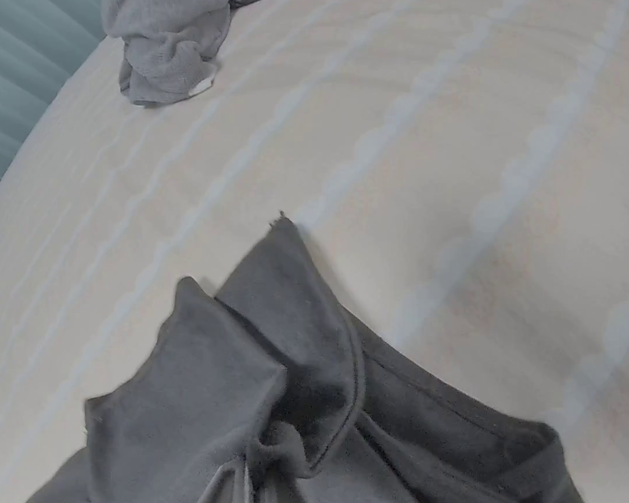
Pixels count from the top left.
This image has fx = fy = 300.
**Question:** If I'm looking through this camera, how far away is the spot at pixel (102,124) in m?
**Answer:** 0.373 m

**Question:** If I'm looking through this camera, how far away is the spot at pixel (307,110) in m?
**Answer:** 0.208 m

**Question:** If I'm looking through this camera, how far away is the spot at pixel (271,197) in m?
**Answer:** 0.187 m

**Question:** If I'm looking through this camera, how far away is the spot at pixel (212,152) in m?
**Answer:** 0.227 m

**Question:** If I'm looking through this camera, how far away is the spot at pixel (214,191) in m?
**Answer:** 0.208 m

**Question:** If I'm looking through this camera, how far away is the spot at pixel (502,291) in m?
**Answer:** 0.124 m

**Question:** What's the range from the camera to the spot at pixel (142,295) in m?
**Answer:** 0.193 m

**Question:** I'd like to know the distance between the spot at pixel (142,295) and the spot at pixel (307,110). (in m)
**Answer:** 0.177 m

